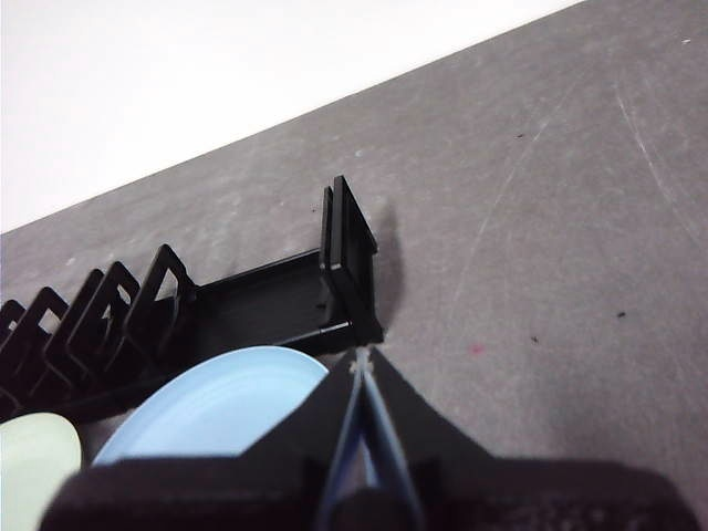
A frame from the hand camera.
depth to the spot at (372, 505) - 8.4 cm.
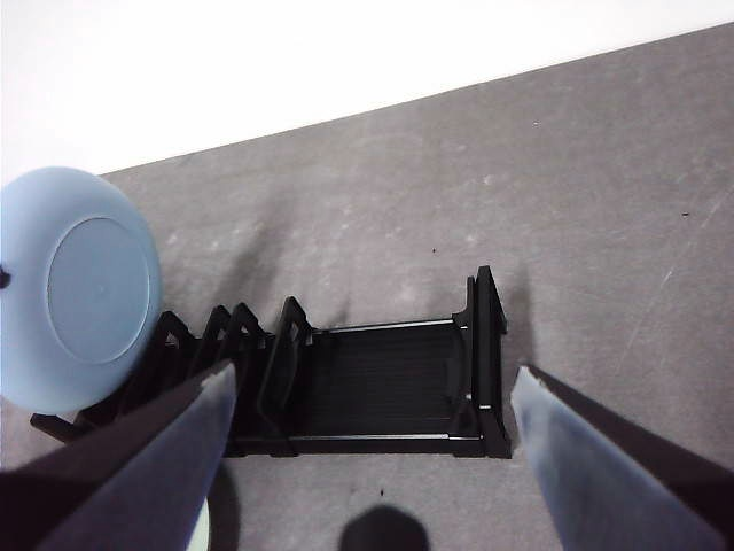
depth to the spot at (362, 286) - 52.7 cm.
